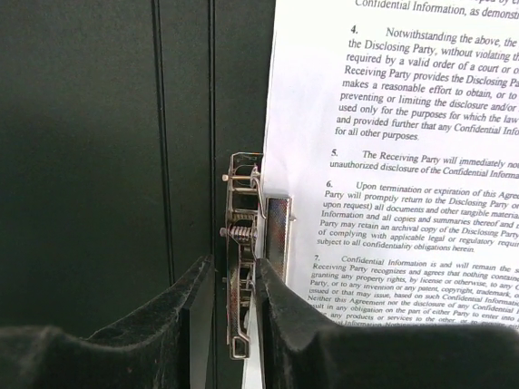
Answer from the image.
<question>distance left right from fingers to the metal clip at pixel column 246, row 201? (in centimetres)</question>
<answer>right by 0.5</answer>
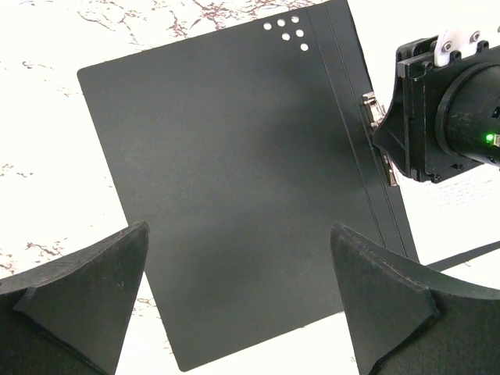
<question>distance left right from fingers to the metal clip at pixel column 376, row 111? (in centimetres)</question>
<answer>right by 13.4</answer>
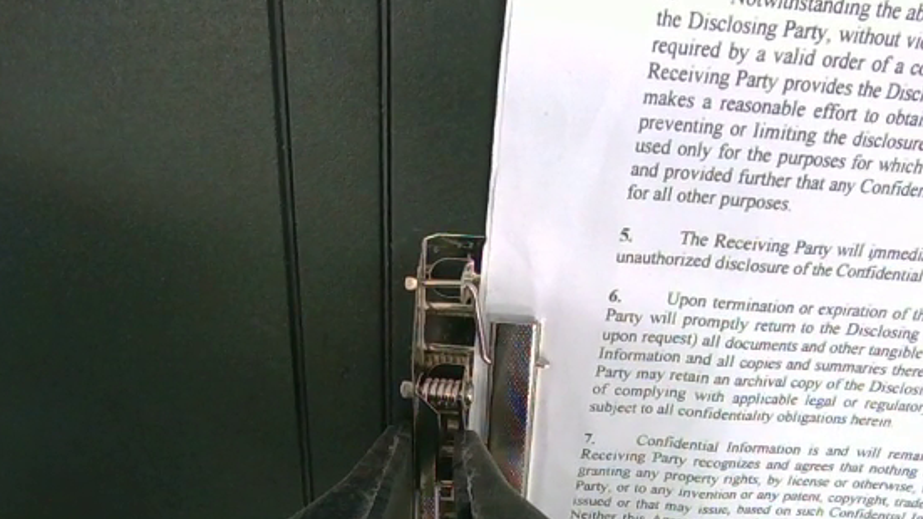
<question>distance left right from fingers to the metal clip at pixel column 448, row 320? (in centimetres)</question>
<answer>right by 0.4</answer>
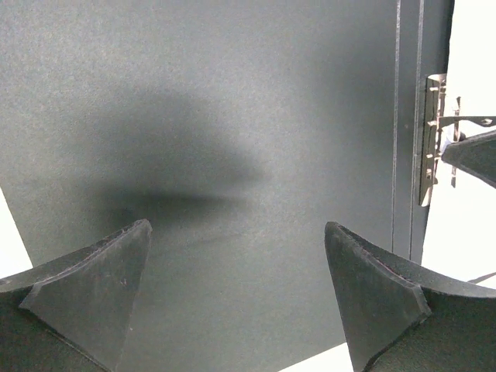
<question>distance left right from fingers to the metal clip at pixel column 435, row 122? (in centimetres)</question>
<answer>right by 14.2</answer>
